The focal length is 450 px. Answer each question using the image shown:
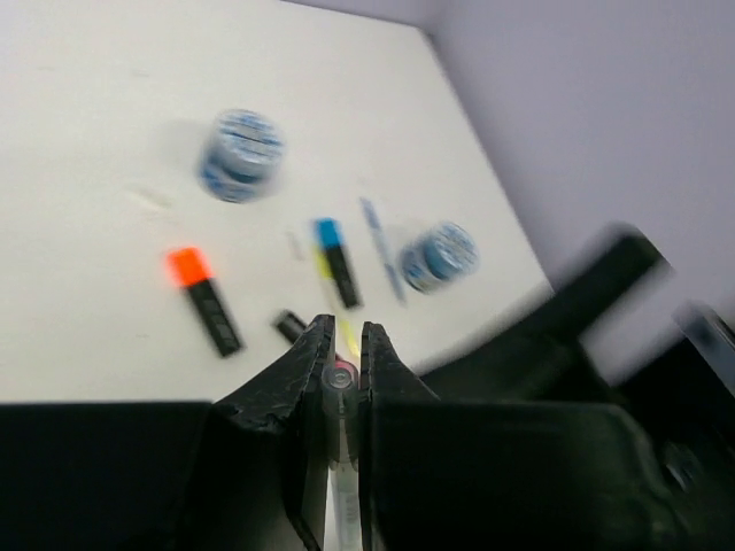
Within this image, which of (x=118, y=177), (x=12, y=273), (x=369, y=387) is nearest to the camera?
(x=369, y=387)

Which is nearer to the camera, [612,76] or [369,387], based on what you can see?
[369,387]

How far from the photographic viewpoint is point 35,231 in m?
0.360

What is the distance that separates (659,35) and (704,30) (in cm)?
4.9

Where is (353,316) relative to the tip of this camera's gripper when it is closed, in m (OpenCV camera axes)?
(-0.010, 0.024, 0.351)

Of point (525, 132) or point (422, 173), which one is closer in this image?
point (422, 173)

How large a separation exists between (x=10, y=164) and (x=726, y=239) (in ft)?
2.590

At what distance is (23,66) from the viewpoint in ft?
1.325

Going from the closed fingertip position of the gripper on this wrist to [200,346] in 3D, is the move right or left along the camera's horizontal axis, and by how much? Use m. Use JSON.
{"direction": "left", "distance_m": 0.142}

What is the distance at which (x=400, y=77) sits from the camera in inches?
28.52

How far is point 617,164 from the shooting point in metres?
0.654

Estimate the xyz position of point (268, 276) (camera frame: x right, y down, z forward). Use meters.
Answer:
(-0.101, -0.004, 0.461)

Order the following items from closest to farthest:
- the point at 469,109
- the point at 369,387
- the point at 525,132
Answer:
the point at 369,387 → the point at 525,132 → the point at 469,109

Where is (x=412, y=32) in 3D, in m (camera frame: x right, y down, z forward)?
(0.081, -0.441, 0.799)

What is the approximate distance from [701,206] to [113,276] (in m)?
0.696

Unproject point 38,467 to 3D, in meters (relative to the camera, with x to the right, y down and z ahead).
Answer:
(-0.023, 0.013, 0.031)

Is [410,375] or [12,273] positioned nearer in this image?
[410,375]

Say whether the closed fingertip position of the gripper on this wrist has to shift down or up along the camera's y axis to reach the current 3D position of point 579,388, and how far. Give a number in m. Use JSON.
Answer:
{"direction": "down", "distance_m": 0.026}

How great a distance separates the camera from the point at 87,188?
0.395m

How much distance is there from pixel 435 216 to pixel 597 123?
0.927 ft

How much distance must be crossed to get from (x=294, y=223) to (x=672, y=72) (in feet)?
1.734

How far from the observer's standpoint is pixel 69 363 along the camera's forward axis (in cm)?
34.0

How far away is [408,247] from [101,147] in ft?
1.154

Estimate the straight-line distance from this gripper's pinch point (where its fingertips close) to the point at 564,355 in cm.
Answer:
8.6

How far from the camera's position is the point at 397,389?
0.288 feet

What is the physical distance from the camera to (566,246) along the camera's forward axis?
2.425 ft

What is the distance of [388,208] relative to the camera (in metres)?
0.595
